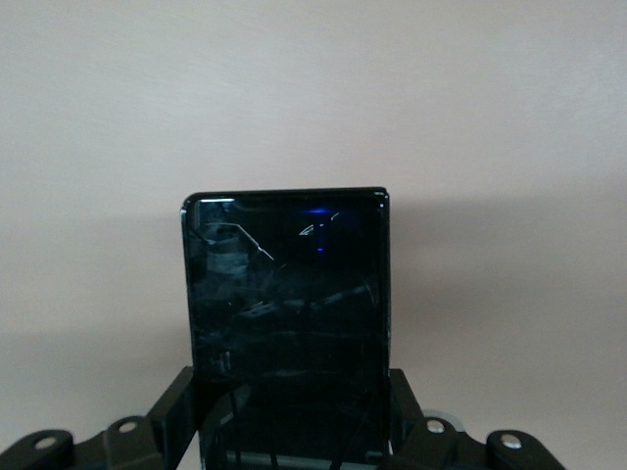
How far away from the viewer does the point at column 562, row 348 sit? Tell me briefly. Approximately 0.269 meters.
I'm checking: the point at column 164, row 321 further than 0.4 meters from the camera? no
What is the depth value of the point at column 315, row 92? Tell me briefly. Close to 0.221 meters.
